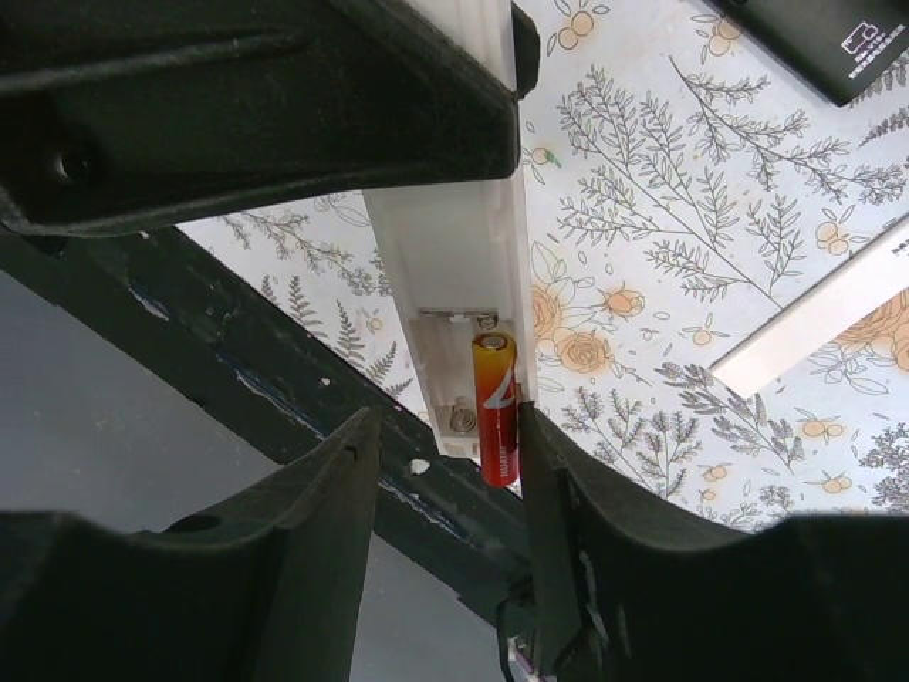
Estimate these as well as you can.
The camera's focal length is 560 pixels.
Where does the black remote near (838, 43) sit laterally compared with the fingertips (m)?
right by 0.149 meters
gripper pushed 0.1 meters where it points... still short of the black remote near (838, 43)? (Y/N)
Y
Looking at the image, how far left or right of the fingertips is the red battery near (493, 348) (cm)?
right by 1.0 centimeters
